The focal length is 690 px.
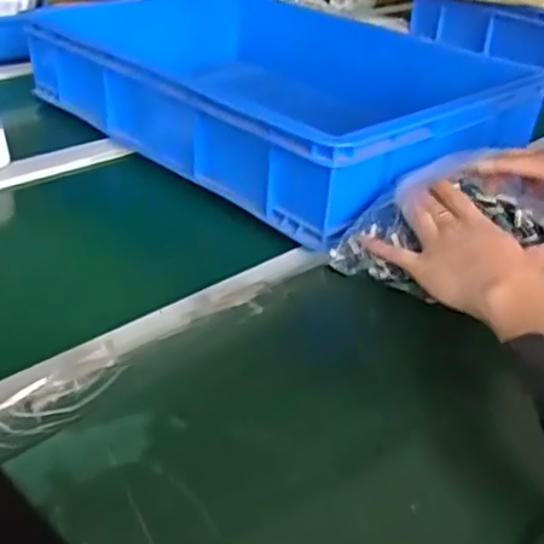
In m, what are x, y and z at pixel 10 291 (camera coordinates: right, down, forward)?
(-0.289, 0.022, 0.759)

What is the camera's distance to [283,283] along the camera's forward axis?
610mm

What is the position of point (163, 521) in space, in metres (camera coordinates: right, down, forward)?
(-0.064, 0.148, 0.411)

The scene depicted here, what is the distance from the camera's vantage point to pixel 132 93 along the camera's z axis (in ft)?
2.599

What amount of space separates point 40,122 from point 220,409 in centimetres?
65.1

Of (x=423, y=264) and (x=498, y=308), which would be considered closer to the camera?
(x=498, y=308)

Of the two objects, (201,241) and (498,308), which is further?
(201,241)

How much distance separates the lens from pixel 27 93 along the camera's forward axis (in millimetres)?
977

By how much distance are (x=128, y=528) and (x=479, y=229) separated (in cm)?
34.1

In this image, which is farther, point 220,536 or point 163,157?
point 163,157

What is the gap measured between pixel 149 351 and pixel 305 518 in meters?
0.169

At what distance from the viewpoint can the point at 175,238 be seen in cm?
79.8

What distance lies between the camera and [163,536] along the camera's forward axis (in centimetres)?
40.4

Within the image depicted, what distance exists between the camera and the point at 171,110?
0.756 meters

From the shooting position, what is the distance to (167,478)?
0.437 meters

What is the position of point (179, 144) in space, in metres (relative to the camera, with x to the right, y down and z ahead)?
(-0.104, -0.144, 0.771)

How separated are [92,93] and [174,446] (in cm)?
55.0

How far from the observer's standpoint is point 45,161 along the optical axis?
31.23 inches

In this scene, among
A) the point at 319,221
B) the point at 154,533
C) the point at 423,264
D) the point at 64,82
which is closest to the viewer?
the point at 154,533

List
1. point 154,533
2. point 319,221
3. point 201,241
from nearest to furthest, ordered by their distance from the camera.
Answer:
point 154,533, point 319,221, point 201,241

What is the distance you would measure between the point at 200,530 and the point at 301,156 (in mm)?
338

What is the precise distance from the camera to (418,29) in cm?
137.2

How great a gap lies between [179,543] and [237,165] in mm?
409
